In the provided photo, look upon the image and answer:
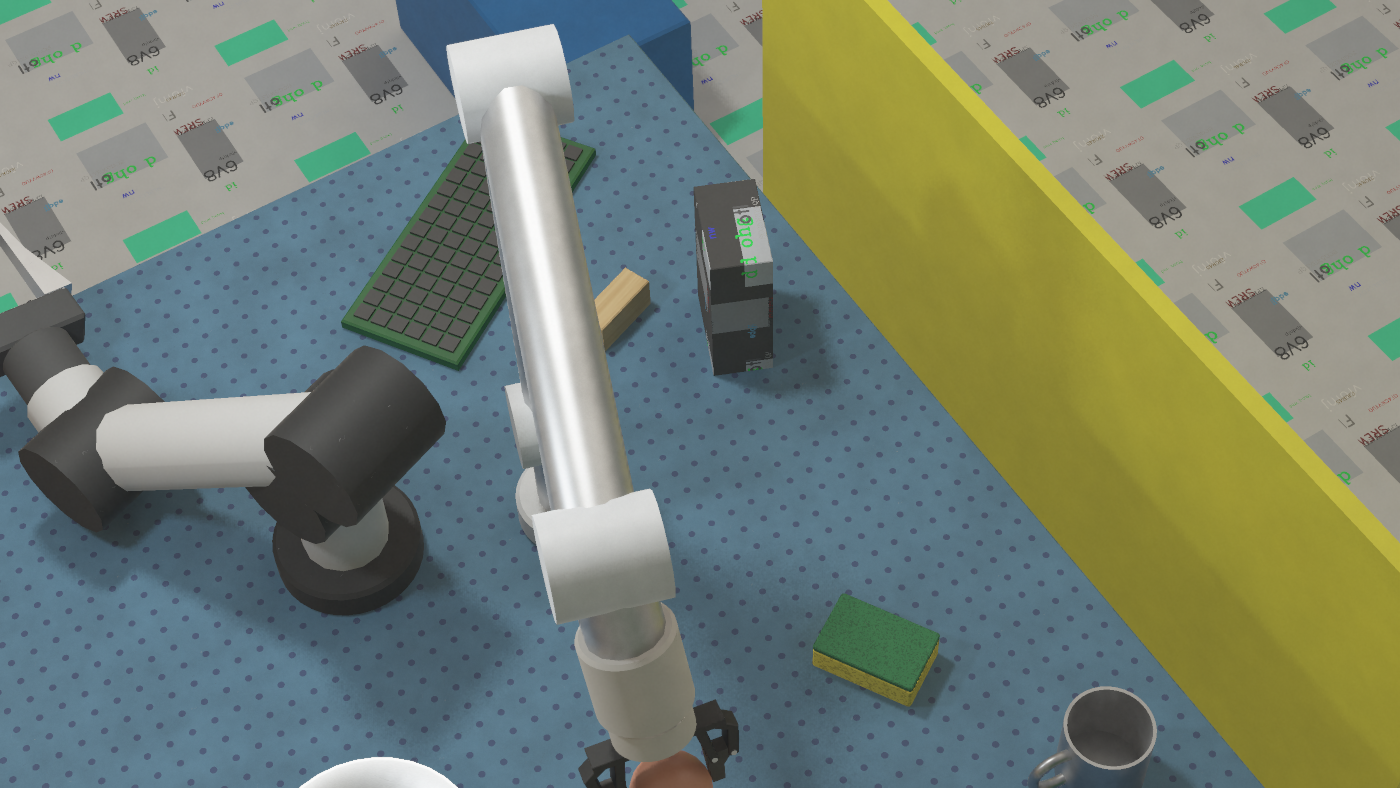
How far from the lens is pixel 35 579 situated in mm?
2164

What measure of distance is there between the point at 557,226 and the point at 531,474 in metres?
0.54

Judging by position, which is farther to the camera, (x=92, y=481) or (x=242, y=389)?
(x=242, y=389)

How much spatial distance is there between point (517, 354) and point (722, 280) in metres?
0.26

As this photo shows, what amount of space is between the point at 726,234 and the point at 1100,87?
4.774 ft

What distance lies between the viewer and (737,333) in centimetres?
222.6

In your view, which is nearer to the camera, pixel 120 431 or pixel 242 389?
pixel 120 431

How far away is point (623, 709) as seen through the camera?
5.323 feet

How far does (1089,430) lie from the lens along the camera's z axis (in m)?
2.42

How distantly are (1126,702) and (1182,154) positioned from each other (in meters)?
1.56

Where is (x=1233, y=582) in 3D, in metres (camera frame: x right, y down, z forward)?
(0.519, 0.183, 2.291)

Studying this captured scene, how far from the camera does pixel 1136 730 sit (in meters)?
2.01

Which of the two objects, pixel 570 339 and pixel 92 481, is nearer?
pixel 570 339

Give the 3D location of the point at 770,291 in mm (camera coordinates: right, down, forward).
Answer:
(65, -95, 2180)

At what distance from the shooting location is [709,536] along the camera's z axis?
7.129ft

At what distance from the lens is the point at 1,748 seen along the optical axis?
206.6 centimetres

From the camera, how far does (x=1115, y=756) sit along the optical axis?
2.03 meters
